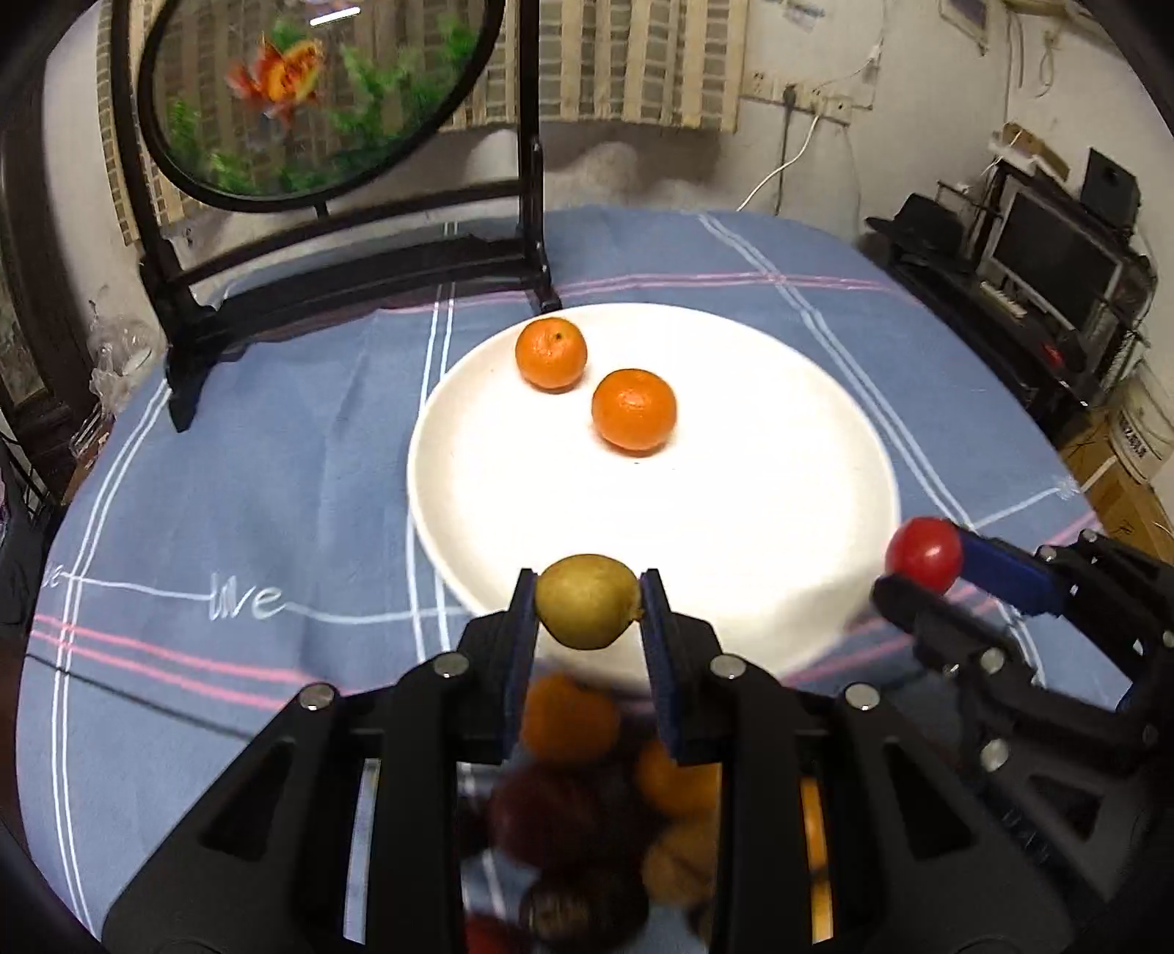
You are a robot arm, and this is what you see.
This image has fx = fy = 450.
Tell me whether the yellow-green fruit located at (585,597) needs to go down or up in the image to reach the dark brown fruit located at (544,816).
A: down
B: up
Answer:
A: down
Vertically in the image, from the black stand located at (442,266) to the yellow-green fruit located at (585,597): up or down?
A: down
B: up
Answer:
A: down
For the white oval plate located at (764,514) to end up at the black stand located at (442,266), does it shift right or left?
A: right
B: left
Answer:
B: left
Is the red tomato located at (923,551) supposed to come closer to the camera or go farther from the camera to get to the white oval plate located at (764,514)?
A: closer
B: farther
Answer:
B: farther
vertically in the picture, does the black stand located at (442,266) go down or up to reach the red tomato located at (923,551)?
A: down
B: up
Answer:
A: down
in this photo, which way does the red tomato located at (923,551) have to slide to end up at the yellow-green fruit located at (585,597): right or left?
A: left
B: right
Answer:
A: left
